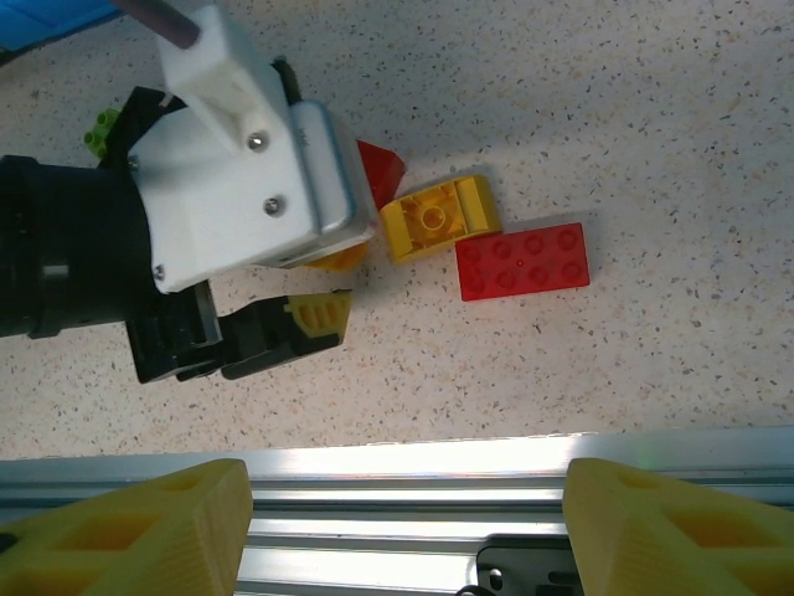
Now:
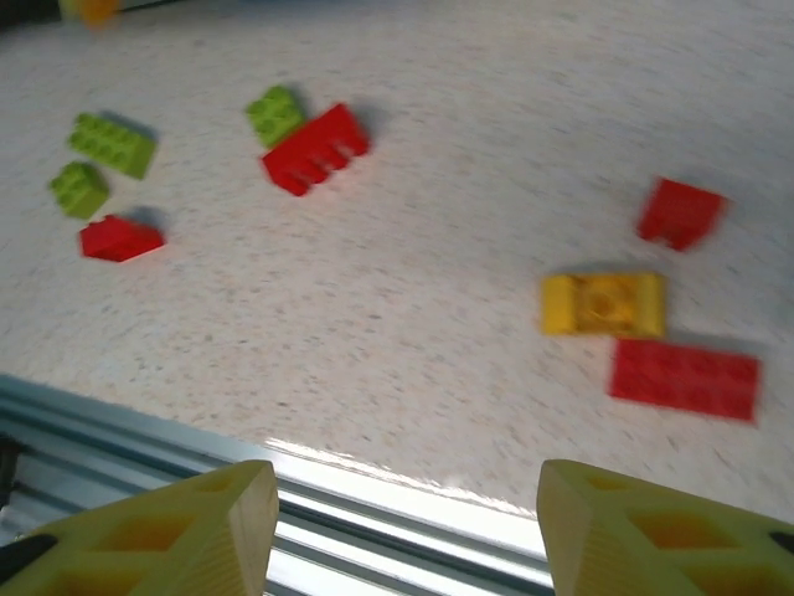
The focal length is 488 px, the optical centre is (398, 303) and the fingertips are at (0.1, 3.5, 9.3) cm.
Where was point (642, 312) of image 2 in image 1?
[467, 213]
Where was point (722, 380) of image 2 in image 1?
[553, 253]
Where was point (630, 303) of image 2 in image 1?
[457, 209]
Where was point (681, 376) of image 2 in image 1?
[518, 261]
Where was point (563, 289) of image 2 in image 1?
[399, 216]
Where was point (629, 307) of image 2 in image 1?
[457, 213]
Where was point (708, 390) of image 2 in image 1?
[544, 266]
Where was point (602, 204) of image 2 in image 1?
[418, 131]
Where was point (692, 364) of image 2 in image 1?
[524, 246]
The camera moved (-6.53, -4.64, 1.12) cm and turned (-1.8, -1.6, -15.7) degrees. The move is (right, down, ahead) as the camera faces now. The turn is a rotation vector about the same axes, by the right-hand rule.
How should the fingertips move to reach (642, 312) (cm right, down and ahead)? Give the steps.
In image 1: (467, 213)
Lens distortion: small
With the camera's turn undone = (467, 213) rotated by (1.8, 1.6, 15.7) degrees = (505, 221)
Disparity in x = 505 - 642 = -137 px
Pixels from centre = 505 - 398 = 107 px
Depth = (focal length × move right - pixels from centre × move ahead) / disparity = (488 × (-6.53) - 107 × 1.12) / (-137) = (-3186.64 - 119.84) / (-137) = -3306.48 / (-137) = 24.1 cm
Right of the camera = (x - centre x) × depth / focal length = (642 - 398) × 24.1 / 488 = 12.1 cm
Down from the camera = (y - centre y) × depth / focal length = (312 - 303) × 24.1 / 488 = 0.4 cm
Offset = (right, down, depth) - fingertips = (12.1, 0.4, 24.1) - (0.1, 3.5, 9.3) = (12.0, -3.1, 14.8) cm
Between the fingers? no
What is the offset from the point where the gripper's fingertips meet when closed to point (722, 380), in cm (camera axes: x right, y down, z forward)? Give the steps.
In image 1: (553, 253)
Lens distortion: small
With the camera's turn undone = (553, 253) rotated by (1.8, 1.6, 15.7) degrees = (578, 283)
Disparity in x = 578 - 722 = -144 px
Pixels from centre = 578 - 398 = 180 px
Depth = (focal length × move right - pixels from centre × move ahead) / disparity = (488 × (-6.53) - 180 × 1.12) / (-144) = (-3186.64 - 201.6) / (-144) = -3388.24 / (-144) = 23.5 cm
Right of the camera ≈ 15.8 cm
Down from the camera ≈ 3.8 cm
Offset = (right, down, depth) - fingertips = (15.8, 3.8, 23.5) - (0.1, 3.5, 9.3) = (15.7, 0.3, 14.2) cm
Between the fingers? no
